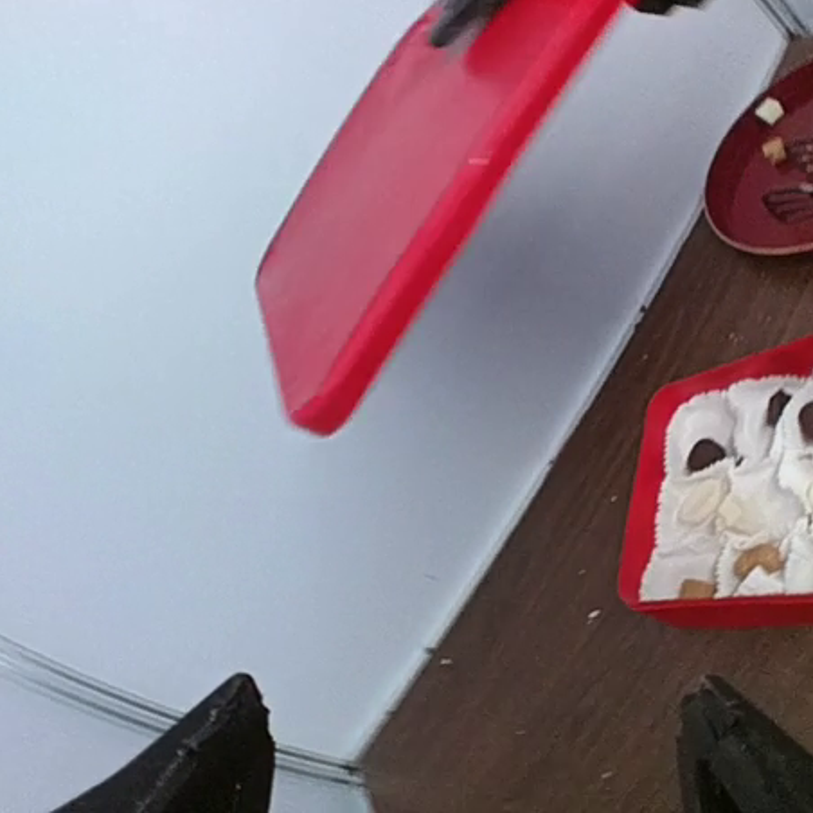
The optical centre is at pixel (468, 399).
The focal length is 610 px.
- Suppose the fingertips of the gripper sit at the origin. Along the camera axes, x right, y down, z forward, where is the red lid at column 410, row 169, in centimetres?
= (-2.0, -12.6, 9.1)
